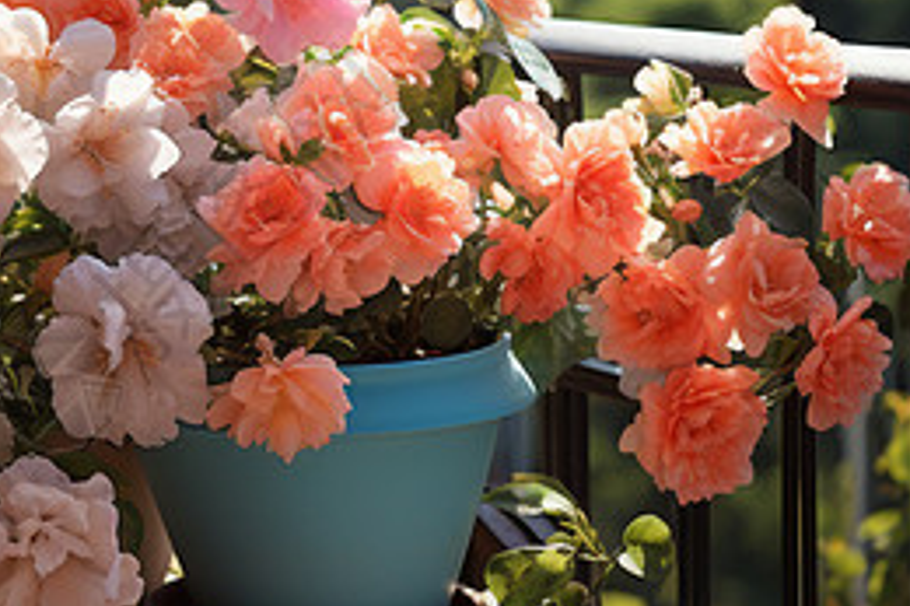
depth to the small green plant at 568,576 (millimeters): 1924
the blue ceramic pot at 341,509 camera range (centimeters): 184
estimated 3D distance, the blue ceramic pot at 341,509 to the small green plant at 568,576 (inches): 6
